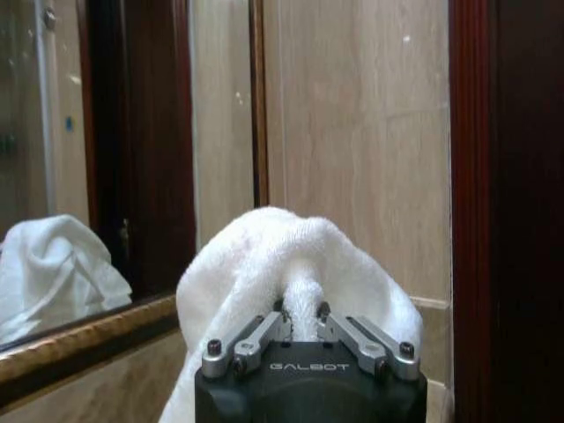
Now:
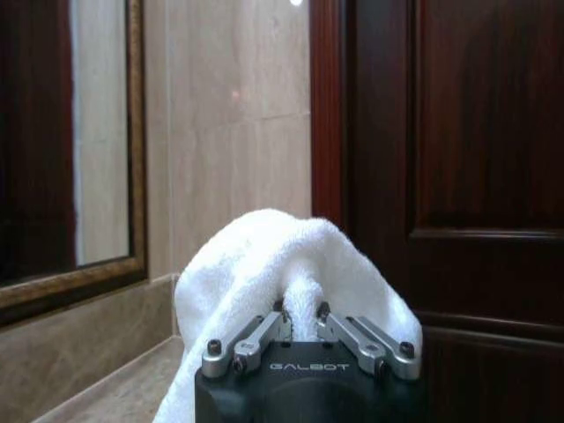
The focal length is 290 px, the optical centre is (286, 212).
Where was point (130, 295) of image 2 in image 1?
hidden
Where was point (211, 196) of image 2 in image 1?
[330, 201]
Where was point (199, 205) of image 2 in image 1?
[316, 211]
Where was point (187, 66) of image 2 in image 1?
[301, 71]
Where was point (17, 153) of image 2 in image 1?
[142, 168]
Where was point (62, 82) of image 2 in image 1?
[182, 101]
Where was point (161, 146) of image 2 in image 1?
[277, 153]
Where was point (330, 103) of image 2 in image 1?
[477, 92]
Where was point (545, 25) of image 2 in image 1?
out of view
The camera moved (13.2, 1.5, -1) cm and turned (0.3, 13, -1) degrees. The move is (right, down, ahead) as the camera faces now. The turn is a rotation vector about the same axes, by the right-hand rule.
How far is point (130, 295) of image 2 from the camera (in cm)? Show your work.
In image 1: hidden, so can't triangulate
Depth by eye ≈ 62.8 cm
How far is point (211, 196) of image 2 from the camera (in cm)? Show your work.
In image 1: (330, 201)
Lens distortion: small
Corrected for the turn = (330, 201) rotated by (-0.3, -13, 1) degrees = (264, 203)
Parallax in x = 264 - 211 = 53 px
Pixels from centre = 264 - 286 = -22 px
Depth = (focal length · move right - pixels from centre · move ahead) / parallax = (290 · 13.2 - (-22) · (-1)) / 53 = (3828 - 22) / 53 = 3806 / 53 = 71.8 cm
